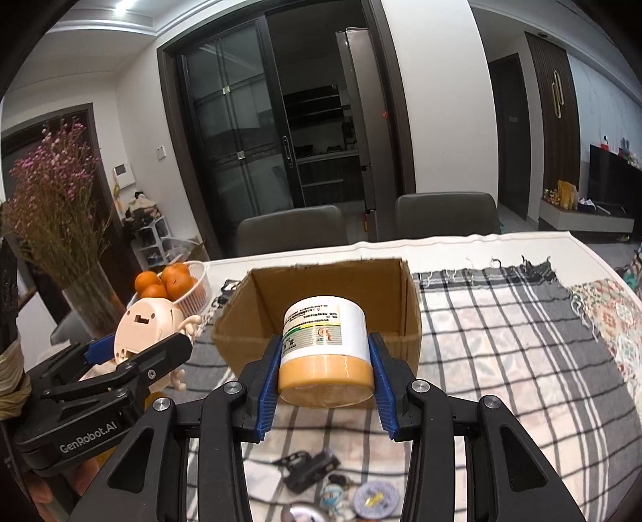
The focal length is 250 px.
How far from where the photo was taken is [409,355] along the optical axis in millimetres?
211

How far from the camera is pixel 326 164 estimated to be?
10.212 ft

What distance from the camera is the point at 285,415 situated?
1.020ft

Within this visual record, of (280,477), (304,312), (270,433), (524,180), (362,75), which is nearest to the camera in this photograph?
(304,312)

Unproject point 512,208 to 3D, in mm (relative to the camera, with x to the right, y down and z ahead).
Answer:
(2454, -887, 2466)

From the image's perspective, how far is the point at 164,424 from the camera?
51mm

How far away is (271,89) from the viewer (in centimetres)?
118.6

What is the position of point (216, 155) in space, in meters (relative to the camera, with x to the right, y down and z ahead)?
(-0.764, -0.855, 1.483)

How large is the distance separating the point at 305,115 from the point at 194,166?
7.187 ft

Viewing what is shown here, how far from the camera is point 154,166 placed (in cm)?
142.4

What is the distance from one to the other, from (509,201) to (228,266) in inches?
132.03

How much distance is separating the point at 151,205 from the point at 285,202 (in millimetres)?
1096

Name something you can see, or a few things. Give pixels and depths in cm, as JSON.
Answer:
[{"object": "orange lid", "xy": [326, 373], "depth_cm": 8.1}, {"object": "checked-cloth worktop", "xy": [502, 341], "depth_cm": 32.9}]

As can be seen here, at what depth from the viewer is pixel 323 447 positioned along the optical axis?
261 millimetres

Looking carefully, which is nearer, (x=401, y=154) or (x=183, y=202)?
(x=401, y=154)

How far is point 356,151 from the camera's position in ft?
9.73

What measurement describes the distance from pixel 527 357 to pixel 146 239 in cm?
217.2

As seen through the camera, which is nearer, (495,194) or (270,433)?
(270,433)
